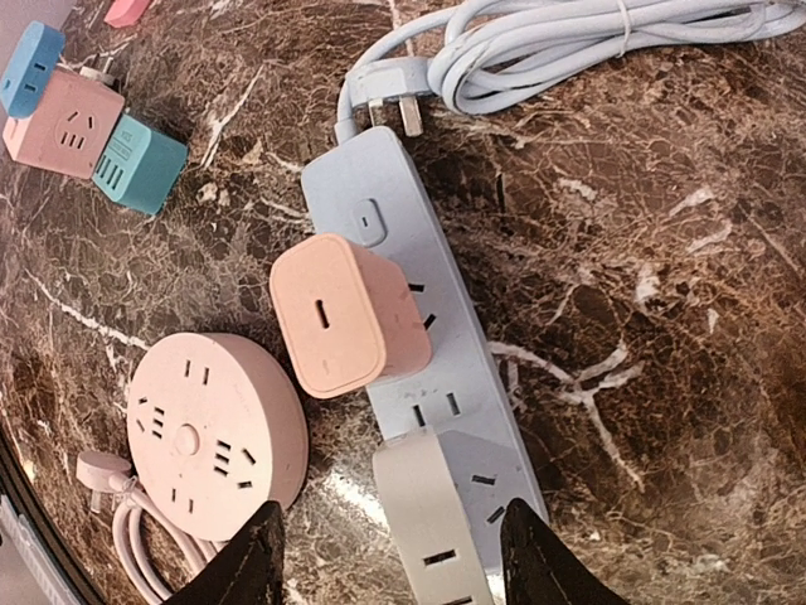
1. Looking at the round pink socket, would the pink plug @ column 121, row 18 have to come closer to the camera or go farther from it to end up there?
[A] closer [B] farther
[A] closer
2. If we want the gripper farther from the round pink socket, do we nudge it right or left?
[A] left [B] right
[B] right
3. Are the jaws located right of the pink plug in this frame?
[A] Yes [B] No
[A] Yes
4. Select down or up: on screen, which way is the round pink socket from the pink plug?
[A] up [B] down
[B] down
